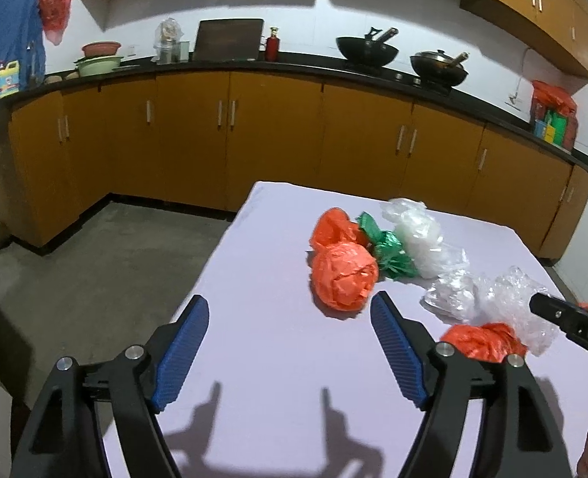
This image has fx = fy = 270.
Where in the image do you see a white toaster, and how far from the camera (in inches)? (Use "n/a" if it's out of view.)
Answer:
n/a
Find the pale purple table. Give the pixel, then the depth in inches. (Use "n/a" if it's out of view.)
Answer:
(274, 379), 7.6 inches
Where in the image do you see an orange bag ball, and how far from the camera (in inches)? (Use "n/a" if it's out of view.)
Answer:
(343, 277), 9.4 inches
